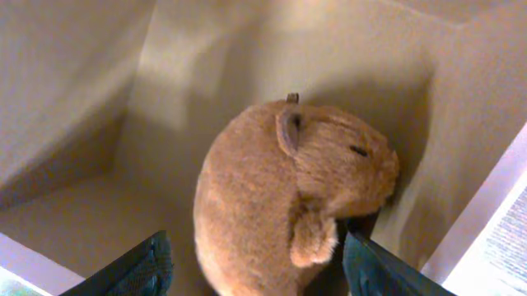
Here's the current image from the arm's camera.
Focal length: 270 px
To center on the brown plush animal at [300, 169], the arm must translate right.
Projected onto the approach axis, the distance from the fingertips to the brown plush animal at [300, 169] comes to 2.6 cm.
